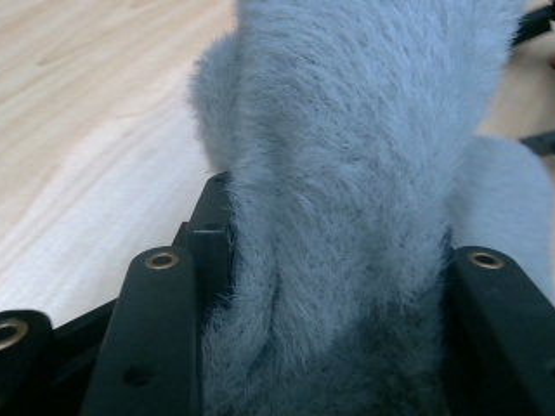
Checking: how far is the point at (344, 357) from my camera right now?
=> 7.9 cm
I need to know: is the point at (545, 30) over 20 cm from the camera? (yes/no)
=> Yes
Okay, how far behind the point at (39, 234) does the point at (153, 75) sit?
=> 5.1 cm
